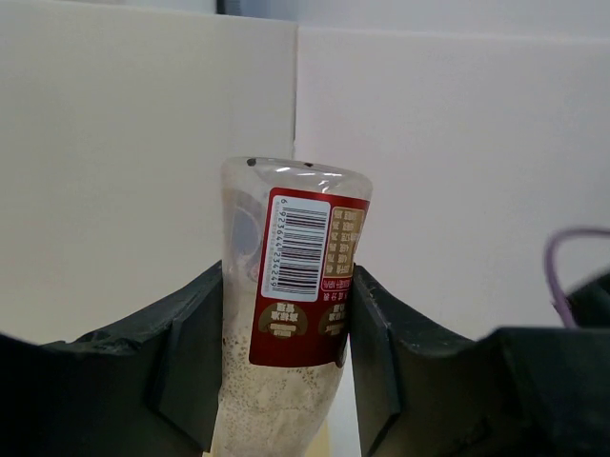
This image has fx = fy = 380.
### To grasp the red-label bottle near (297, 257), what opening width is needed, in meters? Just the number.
0.030

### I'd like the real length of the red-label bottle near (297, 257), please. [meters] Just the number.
0.057

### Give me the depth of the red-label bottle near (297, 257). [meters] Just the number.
0.113

